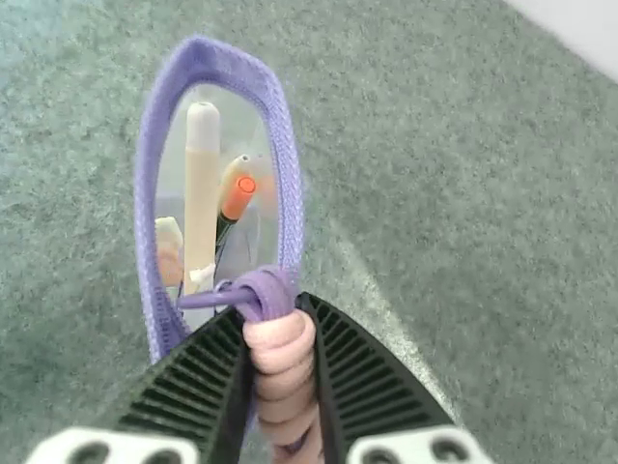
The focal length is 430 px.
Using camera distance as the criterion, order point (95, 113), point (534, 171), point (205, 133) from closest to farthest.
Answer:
1. point (205, 133)
2. point (95, 113)
3. point (534, 171)

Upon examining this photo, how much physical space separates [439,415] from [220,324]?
0.185 feet

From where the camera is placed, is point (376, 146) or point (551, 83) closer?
point (376, 146)

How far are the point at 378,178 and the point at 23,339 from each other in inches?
10.73

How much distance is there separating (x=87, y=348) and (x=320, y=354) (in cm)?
24.3

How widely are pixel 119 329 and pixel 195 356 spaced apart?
0.223 meters

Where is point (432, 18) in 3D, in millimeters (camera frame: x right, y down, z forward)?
(102, -192, 394)

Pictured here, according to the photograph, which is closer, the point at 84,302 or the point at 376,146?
the point at 84,302

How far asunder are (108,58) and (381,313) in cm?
28.4

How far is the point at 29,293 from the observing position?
0.289 m

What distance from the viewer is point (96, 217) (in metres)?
0.307

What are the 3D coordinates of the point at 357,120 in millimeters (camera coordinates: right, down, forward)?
(32, -92, 358)

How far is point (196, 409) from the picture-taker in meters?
0.084

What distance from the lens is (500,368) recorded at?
1.085 ft

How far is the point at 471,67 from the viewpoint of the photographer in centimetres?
38.9

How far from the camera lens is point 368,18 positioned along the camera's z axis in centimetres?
38.2

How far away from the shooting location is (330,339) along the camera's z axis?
11.2cm

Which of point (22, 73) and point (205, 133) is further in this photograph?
point (22, 73)

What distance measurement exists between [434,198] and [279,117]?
0.242m

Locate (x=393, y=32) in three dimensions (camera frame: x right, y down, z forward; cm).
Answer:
(6.5, -17.6, 38.4)

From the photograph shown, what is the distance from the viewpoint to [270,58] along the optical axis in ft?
1.174

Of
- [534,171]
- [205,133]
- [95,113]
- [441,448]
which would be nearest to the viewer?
[441,448]

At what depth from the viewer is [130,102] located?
33.0 cm
